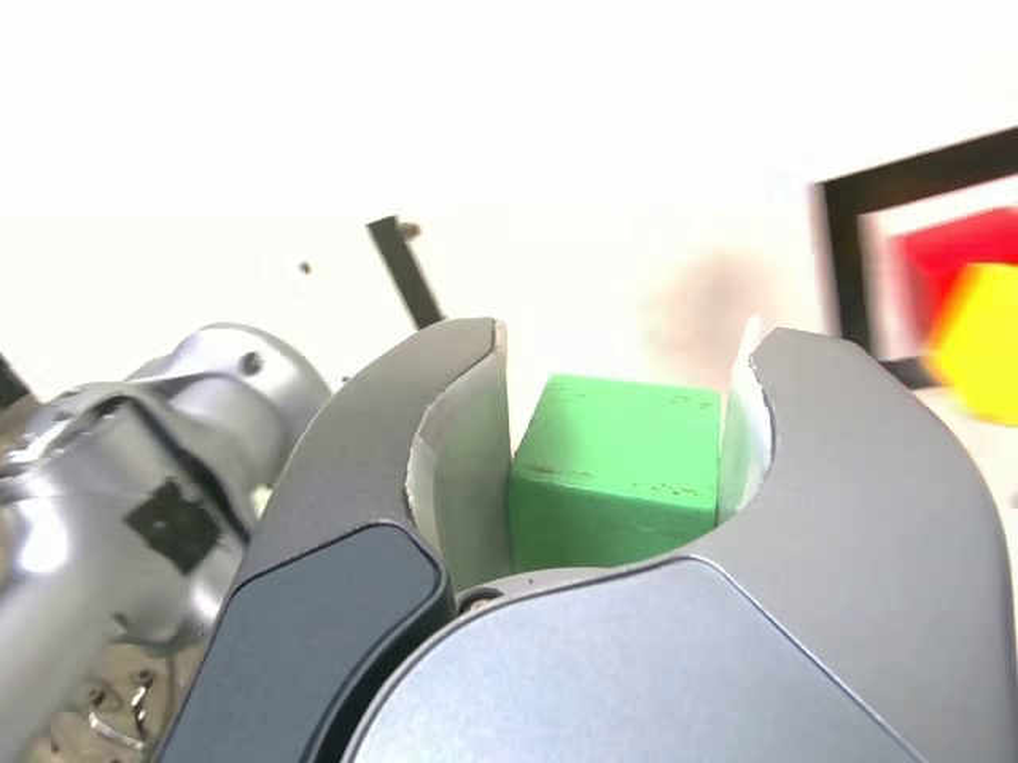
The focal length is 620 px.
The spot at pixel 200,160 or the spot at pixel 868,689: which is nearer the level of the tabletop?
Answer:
spot at pixel 200,160
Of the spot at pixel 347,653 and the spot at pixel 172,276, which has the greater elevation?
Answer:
spot at pixel 347,653
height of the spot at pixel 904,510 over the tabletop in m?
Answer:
0.213
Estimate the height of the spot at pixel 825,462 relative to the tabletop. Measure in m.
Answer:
0.206
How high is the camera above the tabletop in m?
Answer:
0.268
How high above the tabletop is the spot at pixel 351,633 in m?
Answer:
0.233
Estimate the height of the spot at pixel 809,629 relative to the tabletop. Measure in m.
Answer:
0.229
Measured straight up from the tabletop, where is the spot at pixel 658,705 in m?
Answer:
0.237
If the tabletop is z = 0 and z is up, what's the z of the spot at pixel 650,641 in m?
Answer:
0.232
